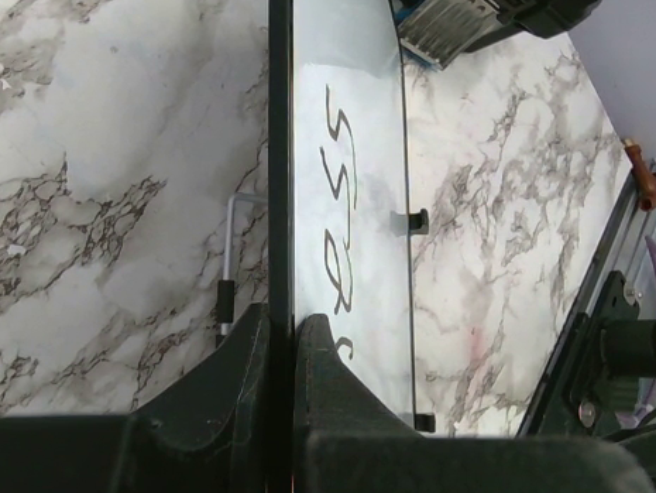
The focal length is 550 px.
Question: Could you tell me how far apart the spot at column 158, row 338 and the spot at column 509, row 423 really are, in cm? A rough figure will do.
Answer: 35cm.

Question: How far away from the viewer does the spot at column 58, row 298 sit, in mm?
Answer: 280mm.

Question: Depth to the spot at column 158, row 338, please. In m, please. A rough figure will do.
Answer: 0.31m.

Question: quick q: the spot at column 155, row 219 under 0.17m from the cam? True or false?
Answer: False.

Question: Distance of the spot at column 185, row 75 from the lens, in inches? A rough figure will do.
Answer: 14in.

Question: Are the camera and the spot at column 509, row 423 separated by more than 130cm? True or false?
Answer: False.

